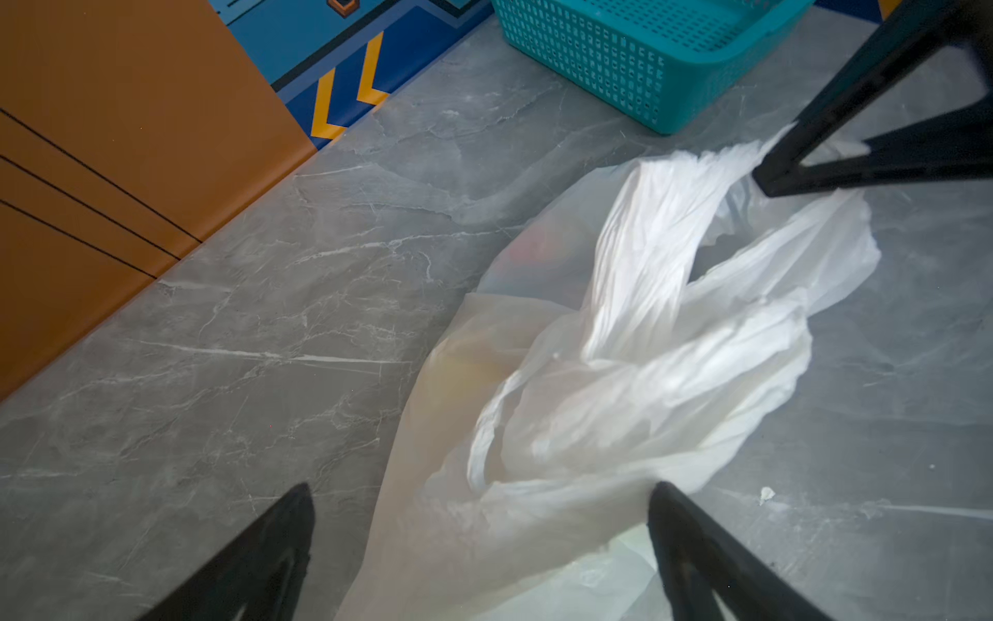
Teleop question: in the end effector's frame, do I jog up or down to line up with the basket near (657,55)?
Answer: Up
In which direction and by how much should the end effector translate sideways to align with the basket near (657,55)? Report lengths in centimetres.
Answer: Right: 14.7 centimetres
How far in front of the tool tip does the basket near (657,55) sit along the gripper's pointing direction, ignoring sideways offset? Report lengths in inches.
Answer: About 11.5 inches
